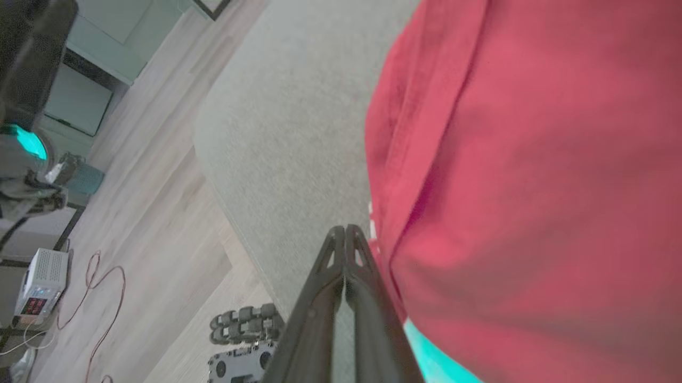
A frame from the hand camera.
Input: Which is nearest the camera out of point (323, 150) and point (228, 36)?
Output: Point (323, 150)
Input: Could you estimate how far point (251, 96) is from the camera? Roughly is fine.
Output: 28 cm
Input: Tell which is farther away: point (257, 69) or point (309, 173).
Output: Point (257, 69)
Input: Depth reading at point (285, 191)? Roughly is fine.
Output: 20 cm
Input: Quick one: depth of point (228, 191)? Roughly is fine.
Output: 26 cm
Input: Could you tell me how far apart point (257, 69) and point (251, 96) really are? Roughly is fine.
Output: 4 cm
